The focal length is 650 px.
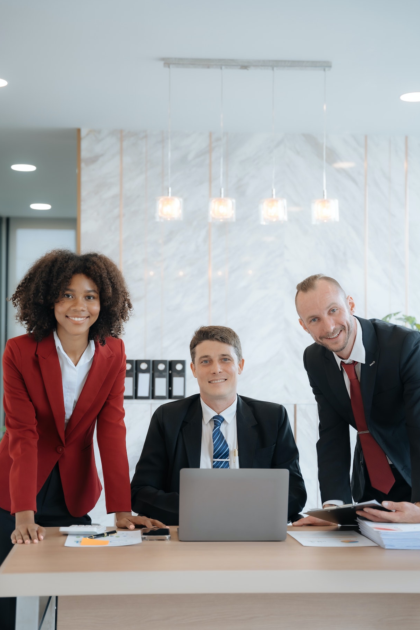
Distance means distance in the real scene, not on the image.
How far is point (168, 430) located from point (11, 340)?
0.67m

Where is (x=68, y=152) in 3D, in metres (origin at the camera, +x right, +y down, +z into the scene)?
(-1.19, -1.37, 5.49)

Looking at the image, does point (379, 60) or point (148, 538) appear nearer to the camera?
point (148, 538)

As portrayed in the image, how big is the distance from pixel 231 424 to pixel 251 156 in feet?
9.69

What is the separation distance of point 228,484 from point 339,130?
365 cm

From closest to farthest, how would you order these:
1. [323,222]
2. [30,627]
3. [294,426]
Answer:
[30,627] → [323,222] → [294,426]

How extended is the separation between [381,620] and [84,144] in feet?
13.1

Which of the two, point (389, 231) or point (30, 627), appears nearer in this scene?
point (30, 627)

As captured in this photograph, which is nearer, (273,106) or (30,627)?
(30,627)

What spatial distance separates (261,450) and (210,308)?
251 cm

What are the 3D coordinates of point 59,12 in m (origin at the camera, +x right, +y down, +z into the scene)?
(-0.71, -1.43, 3.07)

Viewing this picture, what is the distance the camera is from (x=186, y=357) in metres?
4.87

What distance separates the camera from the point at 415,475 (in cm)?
215

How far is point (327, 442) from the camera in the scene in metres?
2.50

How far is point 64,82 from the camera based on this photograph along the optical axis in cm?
395

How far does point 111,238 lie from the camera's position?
191 inches

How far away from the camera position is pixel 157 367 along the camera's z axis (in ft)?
15.8

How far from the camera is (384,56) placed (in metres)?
3.51

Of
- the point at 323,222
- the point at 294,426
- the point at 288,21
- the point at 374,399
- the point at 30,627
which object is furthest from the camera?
the point at 294,426

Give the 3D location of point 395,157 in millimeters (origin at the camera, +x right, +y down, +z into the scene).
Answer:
(1432, -1216, 5005)

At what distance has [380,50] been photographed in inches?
135

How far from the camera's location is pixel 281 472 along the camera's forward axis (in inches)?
73.0

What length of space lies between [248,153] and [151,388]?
1.91 meters
